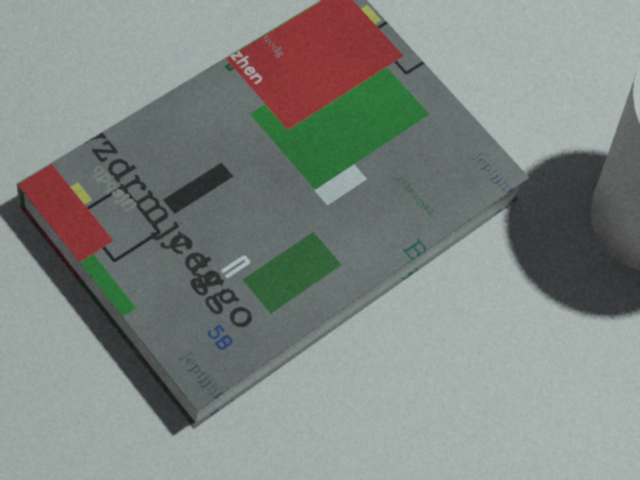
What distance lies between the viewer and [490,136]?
0.761 meters

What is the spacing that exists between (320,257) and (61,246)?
0.393 feet

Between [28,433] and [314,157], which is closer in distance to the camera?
[28,433]

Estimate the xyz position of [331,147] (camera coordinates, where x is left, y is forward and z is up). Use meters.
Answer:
(-0.005, 0.746, 0.044)

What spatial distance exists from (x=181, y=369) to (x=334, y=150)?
0.134 metres

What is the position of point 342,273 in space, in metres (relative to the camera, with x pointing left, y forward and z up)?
(-0.010, 0.718, -0.015)

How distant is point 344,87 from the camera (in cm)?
76.2

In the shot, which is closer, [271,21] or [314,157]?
[314,157]

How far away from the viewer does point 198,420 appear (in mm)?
700

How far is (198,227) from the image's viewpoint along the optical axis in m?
0.718

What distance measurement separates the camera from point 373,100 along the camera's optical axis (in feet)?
2.497

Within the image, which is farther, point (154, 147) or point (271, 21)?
point (271, 21)

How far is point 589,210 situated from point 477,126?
0.072 metres

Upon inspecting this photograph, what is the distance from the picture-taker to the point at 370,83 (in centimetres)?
76.5

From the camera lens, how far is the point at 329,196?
28.92 inches

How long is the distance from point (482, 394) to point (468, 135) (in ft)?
0.416

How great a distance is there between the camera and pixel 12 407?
0.694 m
